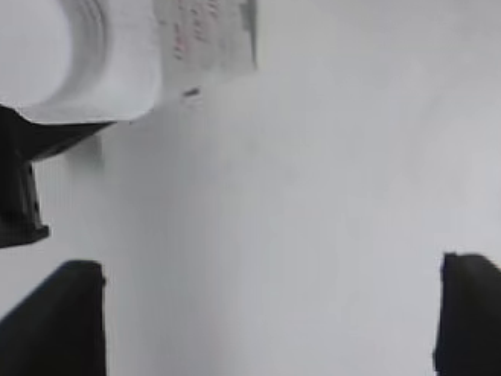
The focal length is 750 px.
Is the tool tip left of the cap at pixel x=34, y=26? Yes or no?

no

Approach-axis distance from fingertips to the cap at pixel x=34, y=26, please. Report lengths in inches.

4.1 inches

